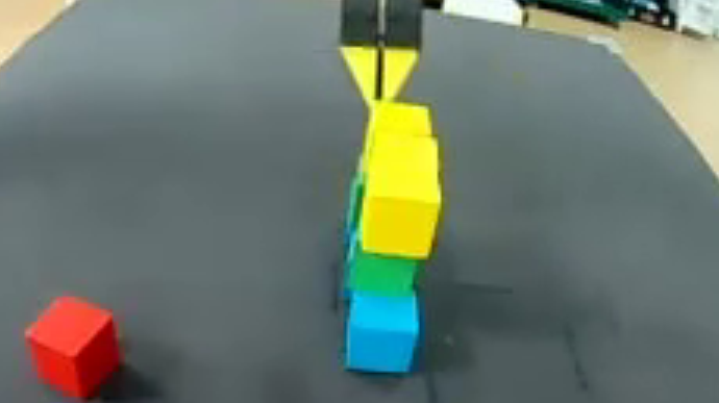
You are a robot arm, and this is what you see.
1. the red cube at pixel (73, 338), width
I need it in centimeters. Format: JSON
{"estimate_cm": 3.8}
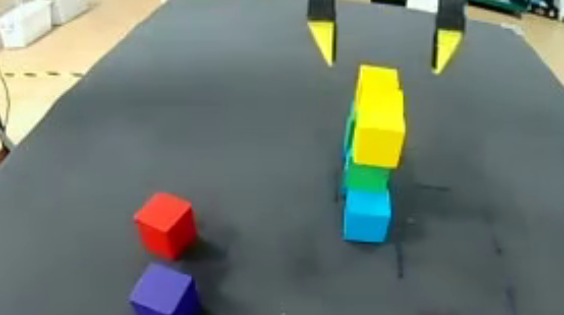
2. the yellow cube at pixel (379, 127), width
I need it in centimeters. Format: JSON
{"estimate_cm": 3.3}
